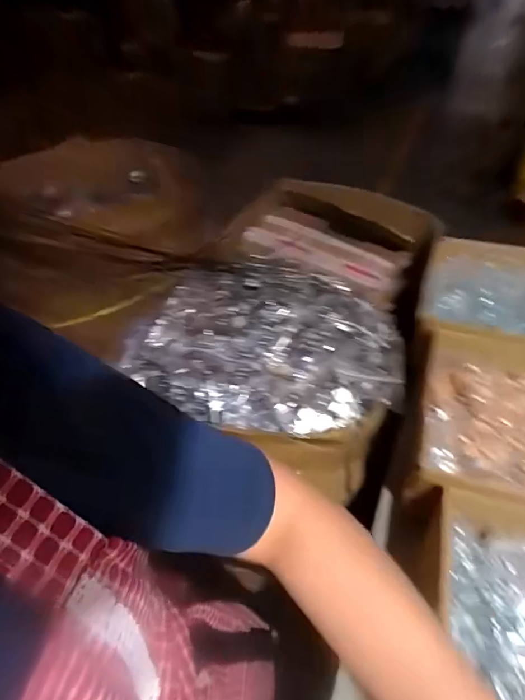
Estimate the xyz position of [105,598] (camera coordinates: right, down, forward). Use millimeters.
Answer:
(-71, 112, 192)

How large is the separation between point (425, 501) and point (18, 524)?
0.46m

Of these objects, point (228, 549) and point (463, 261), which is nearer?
point (228, 549)

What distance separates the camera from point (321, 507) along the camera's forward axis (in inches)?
12.24

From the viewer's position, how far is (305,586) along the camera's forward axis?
0.978ft

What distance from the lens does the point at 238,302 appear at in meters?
0.68

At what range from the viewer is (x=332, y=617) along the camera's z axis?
11.28 inches

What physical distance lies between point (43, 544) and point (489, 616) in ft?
1.41

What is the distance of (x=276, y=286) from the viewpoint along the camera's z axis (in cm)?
69.2

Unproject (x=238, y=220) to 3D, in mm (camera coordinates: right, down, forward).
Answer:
(-67, -355, 1167)

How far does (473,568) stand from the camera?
44.2 cm

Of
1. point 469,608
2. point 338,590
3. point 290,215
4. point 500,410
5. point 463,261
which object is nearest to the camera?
point 338,590

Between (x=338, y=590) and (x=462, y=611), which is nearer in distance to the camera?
(x=338, y=590)

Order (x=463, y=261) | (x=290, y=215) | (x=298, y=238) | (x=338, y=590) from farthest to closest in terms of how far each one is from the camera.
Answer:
(x=290, y=215) → (x=298, y=238) → (x=463, y=261) → (x=338, y=590)

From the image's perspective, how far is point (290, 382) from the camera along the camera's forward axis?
2.007ft

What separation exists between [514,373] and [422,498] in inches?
9.57

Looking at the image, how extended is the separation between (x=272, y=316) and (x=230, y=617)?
0.41 metres

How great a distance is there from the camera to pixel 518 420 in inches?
23.46

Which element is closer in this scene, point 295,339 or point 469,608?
point 469,608

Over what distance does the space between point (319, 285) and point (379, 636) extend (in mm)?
557

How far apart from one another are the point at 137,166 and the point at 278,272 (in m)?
0.66

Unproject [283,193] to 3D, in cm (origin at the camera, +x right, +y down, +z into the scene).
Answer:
(5.0, -37.6, 102.3)

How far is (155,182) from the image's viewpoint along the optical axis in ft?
3.83
